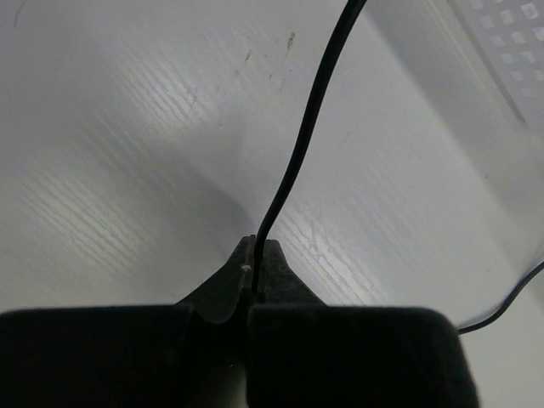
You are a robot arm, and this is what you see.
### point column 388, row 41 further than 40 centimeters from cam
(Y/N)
N

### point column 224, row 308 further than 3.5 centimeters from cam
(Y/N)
Y

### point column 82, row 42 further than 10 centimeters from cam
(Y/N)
Y

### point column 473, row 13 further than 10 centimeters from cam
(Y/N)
Y

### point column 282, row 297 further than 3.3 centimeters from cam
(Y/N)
Y

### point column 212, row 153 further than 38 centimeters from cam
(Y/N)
N

